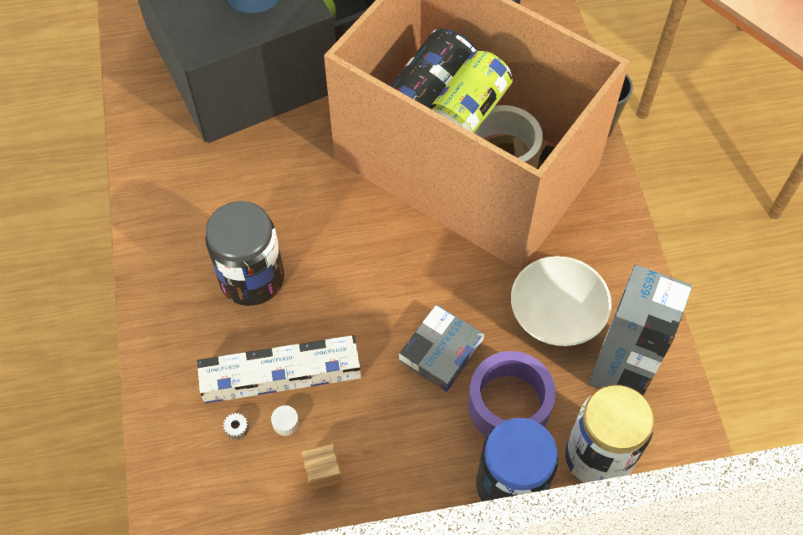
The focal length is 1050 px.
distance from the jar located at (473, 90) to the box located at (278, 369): 0.41 metres
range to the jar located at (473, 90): 1.27 metres
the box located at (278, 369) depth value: 1.25 metres
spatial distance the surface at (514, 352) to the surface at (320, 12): 0.51 metres
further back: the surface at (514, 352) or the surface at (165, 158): The surface at (165, 158)
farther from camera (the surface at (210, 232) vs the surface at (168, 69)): The surface at (168, 69)
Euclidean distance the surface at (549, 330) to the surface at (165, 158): 0.57 metres
